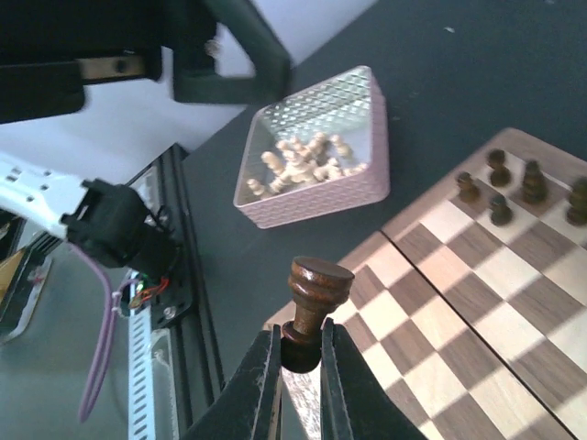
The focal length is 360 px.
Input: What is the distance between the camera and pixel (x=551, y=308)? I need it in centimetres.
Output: 22.4 centimetres.
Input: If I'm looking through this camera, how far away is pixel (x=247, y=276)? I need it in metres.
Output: 0.420 metres.
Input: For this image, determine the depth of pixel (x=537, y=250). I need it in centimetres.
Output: 24.6 centimetres.
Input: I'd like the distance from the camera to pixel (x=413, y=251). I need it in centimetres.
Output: 29.6 centimetres.
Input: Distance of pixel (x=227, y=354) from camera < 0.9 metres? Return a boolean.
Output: True
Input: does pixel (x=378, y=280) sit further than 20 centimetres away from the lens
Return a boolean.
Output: True
